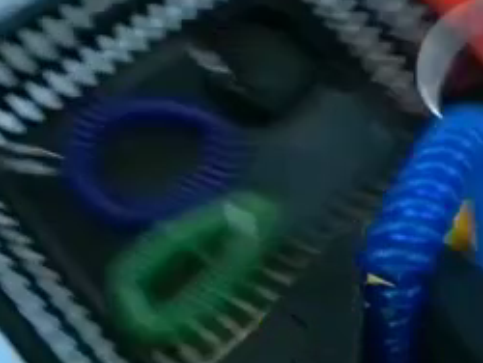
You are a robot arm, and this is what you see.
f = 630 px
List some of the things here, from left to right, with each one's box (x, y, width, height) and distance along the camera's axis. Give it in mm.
purple coiled ring: [62, 98, 187, 128]; 218 mm
green carabiner: [106, 191, 174, 153]; 205 mm

